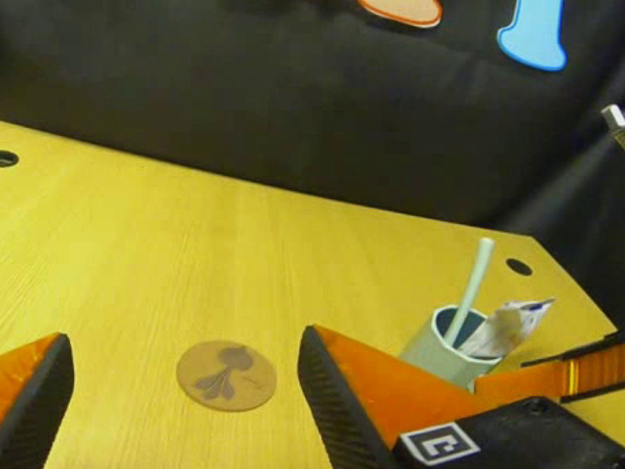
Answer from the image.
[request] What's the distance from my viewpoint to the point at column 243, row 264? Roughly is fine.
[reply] about 0.49 metres
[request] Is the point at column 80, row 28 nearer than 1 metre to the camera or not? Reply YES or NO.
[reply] YES
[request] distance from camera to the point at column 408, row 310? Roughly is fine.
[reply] about 0.51 metres
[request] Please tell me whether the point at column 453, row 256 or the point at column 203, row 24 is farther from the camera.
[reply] the point at column 453, row 256
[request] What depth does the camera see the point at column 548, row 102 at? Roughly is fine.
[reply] about 0.71 metres
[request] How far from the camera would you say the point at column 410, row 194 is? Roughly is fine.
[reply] about 0.77 metres
